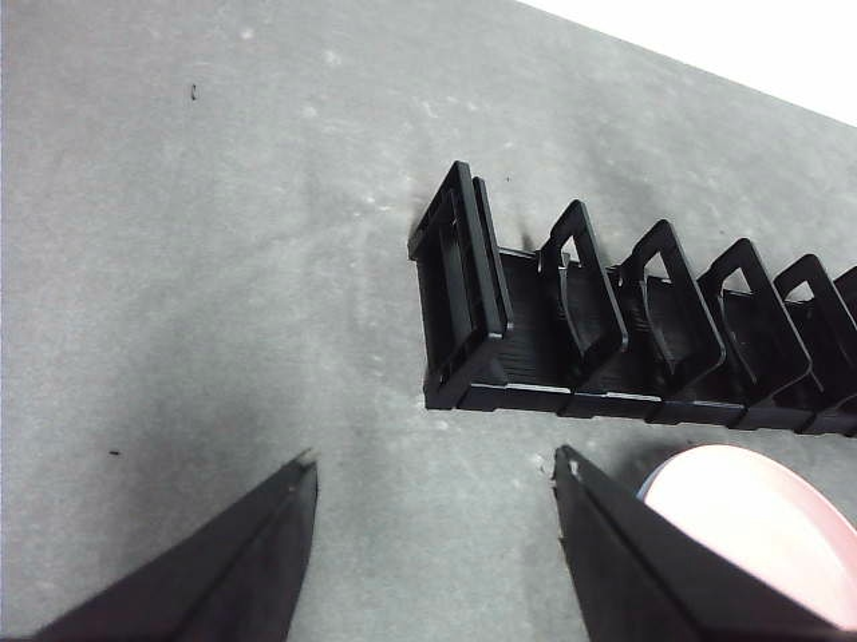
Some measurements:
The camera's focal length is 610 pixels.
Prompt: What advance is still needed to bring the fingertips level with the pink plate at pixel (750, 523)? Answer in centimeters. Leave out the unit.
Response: 20

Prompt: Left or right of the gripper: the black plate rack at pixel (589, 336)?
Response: right

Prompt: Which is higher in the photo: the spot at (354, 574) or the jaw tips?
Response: the jaw tips

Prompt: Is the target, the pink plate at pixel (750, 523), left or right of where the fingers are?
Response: right

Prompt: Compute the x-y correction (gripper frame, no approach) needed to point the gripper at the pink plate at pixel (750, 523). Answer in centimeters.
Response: 19 right, 17 down

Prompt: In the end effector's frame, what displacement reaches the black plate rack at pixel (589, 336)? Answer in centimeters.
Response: 9 right, 7 down, 24 forward

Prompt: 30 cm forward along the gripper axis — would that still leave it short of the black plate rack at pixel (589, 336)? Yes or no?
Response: no

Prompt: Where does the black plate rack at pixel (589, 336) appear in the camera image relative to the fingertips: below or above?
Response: above

